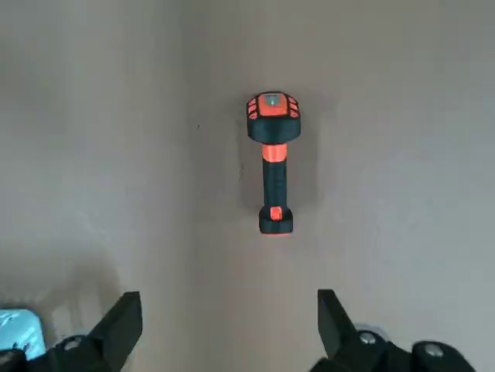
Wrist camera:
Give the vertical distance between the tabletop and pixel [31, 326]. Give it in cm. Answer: 2.1 centimetres
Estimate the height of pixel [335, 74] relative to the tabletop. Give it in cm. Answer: 0.0 centimetres
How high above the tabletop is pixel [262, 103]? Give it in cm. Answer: 4.7 centimetres
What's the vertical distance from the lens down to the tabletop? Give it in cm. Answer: 45.4 centimetres
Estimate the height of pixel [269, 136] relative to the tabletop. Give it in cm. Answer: 8.6 centimetres
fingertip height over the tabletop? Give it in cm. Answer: 31.3 centimetres
